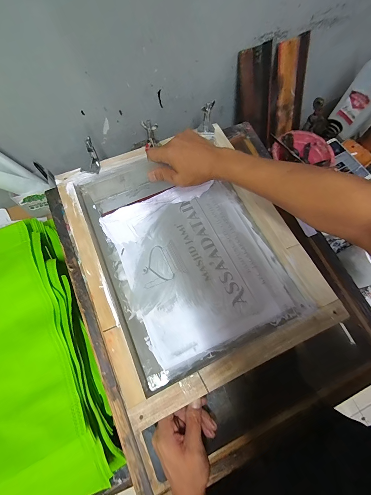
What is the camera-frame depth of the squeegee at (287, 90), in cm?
63.2
